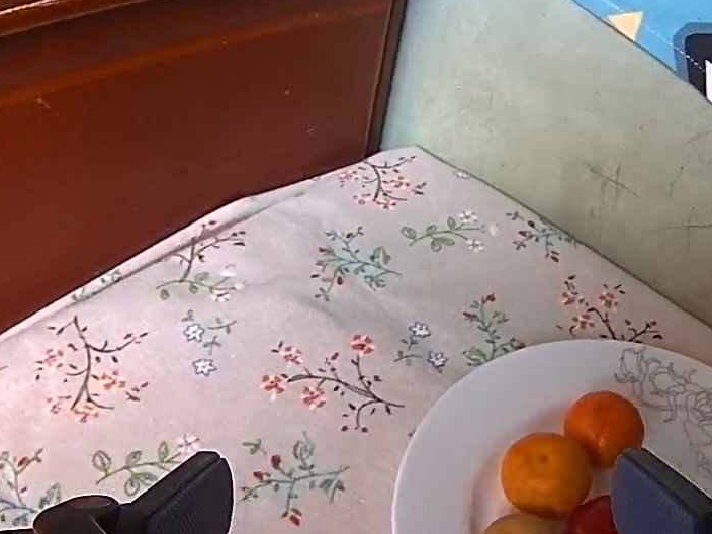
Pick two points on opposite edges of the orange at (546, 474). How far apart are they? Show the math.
Actual span ≈ 3.4 cm
Opposite edges: (500, 465), (590, 483)
Span in the image = √((590 − 500)² + (483 − 465)²) = 92 px
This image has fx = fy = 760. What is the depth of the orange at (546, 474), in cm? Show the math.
Depth = focal length × actual span / span in the image = 760 × 3.4 / 92 = 28.1 cm
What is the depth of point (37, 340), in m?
0.30
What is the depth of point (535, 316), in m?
0.37
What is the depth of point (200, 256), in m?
0.36
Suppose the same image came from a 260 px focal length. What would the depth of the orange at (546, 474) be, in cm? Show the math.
Depth = focal length × actual span / span in the image = 260 × 3.4 / 92 = 9.6 cm
